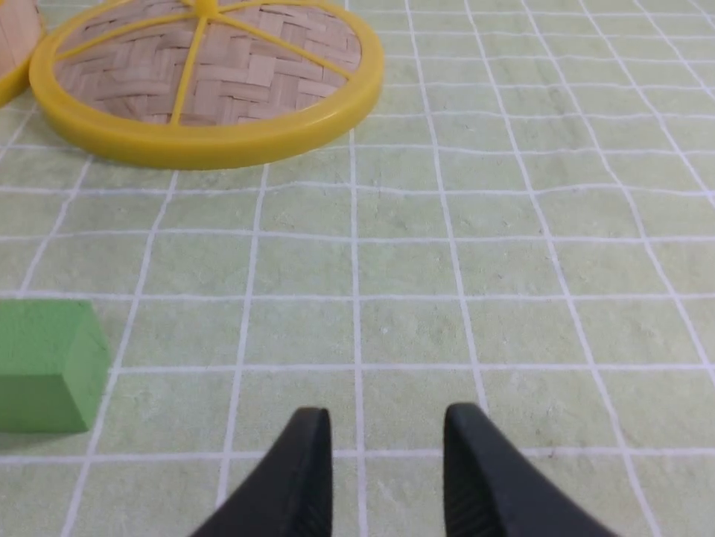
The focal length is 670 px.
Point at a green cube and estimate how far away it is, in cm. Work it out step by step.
Location: (36, 366)
Opposite edges: (36, 298), (36, 433)
Span in the image = 433 − 298 = 135 px
Real span ≈ 5.0 cm
Depth = focal length × real span ÷ span in the image = 670 × 5.0 ÷ 135 = 24.8 cm
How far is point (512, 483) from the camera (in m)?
0.087
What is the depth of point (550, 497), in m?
0.084
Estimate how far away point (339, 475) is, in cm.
24.3
